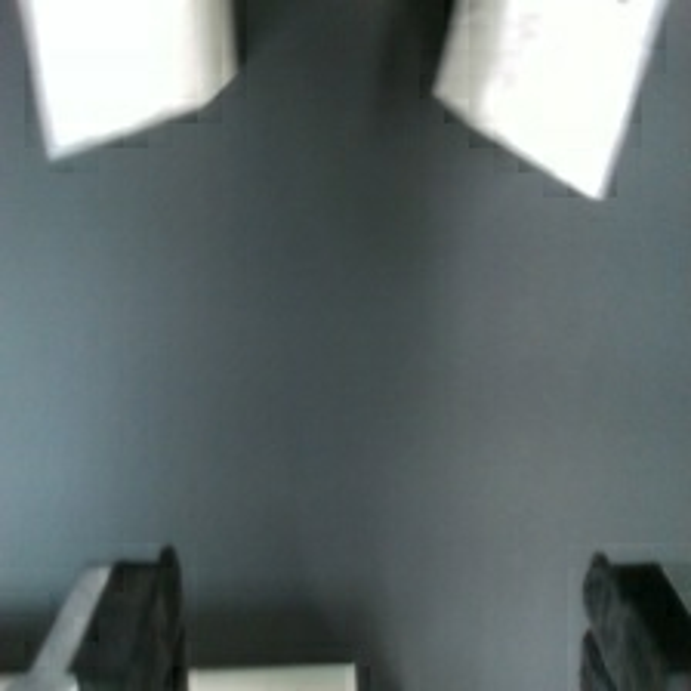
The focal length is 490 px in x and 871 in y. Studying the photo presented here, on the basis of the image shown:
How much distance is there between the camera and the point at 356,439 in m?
0.14

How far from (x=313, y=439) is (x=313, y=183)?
0.04 meters

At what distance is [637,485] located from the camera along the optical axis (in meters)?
0.15

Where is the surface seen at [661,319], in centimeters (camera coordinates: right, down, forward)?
(9.0, -0.3, 14.2)

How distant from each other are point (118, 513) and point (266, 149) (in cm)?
7.6

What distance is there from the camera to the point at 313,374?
0.14m

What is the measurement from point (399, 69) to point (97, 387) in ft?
0.31

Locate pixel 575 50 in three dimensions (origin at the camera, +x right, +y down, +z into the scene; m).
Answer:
(0.045, -0.033, 0.099)

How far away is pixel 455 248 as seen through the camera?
134mm

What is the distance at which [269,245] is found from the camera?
13.1 cm

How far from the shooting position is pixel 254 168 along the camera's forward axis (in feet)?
0.41

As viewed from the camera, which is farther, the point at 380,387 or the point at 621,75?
the point at 380,387

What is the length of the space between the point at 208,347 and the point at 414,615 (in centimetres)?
8.2

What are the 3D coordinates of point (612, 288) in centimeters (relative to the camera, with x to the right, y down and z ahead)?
(7.4, -0.8, 13.9)

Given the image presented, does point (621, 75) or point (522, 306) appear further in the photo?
point (522, 306)

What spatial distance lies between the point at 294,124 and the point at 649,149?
3.75 inches

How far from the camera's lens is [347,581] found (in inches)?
6.12

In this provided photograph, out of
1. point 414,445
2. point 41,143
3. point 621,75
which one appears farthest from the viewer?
point 414,445

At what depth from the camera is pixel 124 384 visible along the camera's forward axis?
137 millimetres

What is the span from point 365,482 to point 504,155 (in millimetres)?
66

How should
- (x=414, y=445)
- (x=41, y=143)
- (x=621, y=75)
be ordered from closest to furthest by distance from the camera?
(x=621, y=75), (x=41, y=143), (x=414, y=445)

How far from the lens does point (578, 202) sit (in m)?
0.13

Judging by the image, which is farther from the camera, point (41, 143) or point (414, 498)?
point (414, 498)
